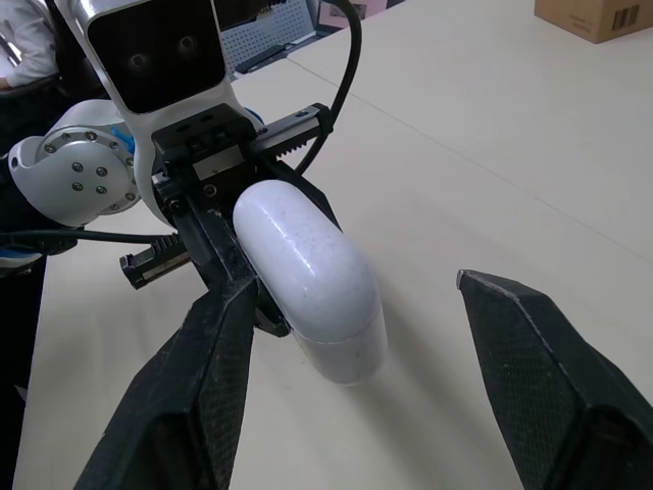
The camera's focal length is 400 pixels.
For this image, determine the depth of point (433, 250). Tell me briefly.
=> Around 289 millimeters.
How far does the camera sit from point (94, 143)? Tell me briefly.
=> Depth: 204 millimeters.
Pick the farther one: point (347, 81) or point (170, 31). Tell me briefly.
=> Point (347, 81), by depth.
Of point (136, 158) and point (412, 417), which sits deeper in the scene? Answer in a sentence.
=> Point (412, 417) sits farther back.
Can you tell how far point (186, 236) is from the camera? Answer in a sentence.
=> I'd say 140 millimeters.
